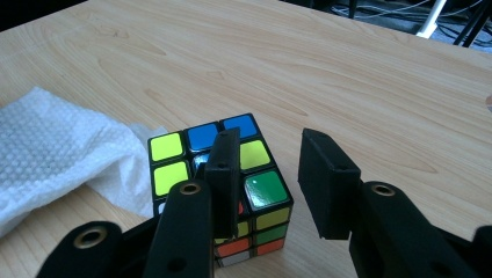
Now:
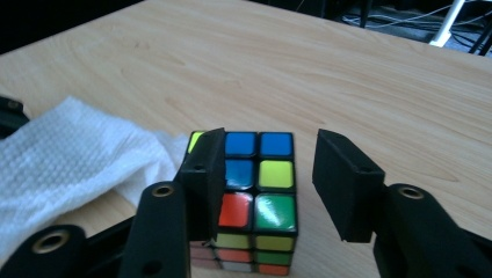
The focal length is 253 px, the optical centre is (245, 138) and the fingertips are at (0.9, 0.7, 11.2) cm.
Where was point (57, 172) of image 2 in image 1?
[22, 167]
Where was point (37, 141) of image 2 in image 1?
[0, 136]
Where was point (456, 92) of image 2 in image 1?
[439, 83]
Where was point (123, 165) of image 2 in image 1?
[96, 159]
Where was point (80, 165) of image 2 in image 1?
[48, 160]
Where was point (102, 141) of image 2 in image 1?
[73, 135]
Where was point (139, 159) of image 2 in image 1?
[114, 153]
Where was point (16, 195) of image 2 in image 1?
out of view
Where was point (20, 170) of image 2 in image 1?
out of view
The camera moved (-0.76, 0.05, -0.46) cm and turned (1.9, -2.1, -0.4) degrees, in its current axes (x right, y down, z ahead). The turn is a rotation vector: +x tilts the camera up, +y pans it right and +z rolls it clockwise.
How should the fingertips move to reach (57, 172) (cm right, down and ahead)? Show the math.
Same point in image 1: (22, 167)
Lens distortion: small
Without the rotation = (22, 167) rotated by (-1.9, 2.1, 0.4) degrees = (37, 173)
Shift in x = 37 - 57 = -20 px
Pixels from centre = 37 - 245 = -208 px
Depth = (focal length * move right - pixels from centre * move ahead) / shift = (253 * (-0.76) - (-208) * (-0.46)) / (-20) = (-192.28 - 95.68) / (-20) = -287.96 / (-20) = 14.4 cm
Right of the camera = (x - centre x) * depth / focal length = (57 - 245) * 14.4 / 253 = -10.7 cm
Down from the camera = (y - centre y) * depth / focal length = (172 - 138) * 14.4 / 253 = 1.9 cm
From the fingertips = (right, down, depth) - fingertips = (-10.7, 1.9, 14.4) - (0.9, 0.7, 11.2) = (-11.6, 1.2, 3.2) cm
Would the fingertips close on that exact spot? no
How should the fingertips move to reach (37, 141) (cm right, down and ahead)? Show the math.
Same point in image 1: (0, 136)
Lens distortion: small
Without the rotation = (0, 136) rotated by (-1.9, 2.1, 0.4) degrees = (17, 143)
Shift in x = 17 - 37 = -20 px
Pixels from centre = 17 - 245 = -228 px
Depth = (focal length * move right - pixels from centre * move ahead) / shift = (253 * (-0.76) - (-228) * (-0.46)) / (-20) = (-192.28 - 104.88) / (-20) = -297.16 / (-20) = 14.9 cm
Right of the camera = (x - centre x) * depth / focal length = (37 - 245) * 14.9 / 253 = -12.2 cm
Down from the camera = (y - centre y) * depth / focal length = (141 - 138) * 14.9 / 253 = 0.2 cm
From the fingertips = (right, down, depth) - fingertips = (-12.2, 0.2, 14.9) - (0.9, 0.7, 11.2) = (-13.1, -0.5, 3.7) cm
Would the fingertips close on that exact spot? no
